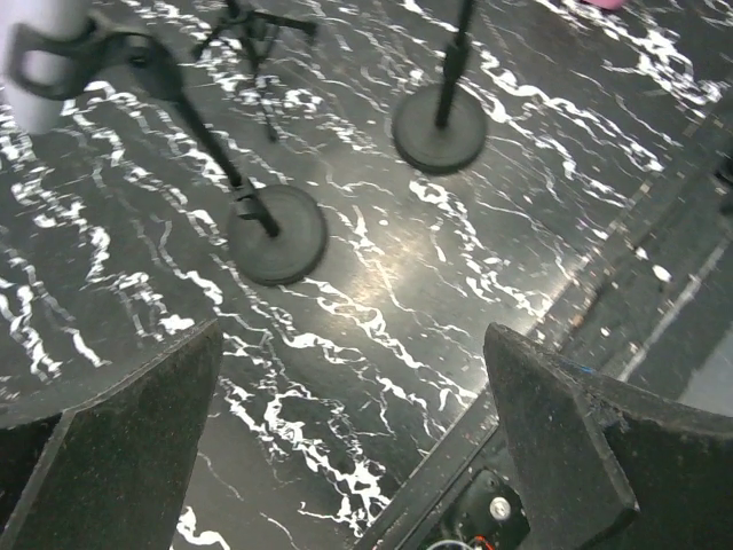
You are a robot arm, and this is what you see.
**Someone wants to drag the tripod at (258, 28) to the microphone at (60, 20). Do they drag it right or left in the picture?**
left

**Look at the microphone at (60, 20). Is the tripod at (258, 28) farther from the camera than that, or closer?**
farther

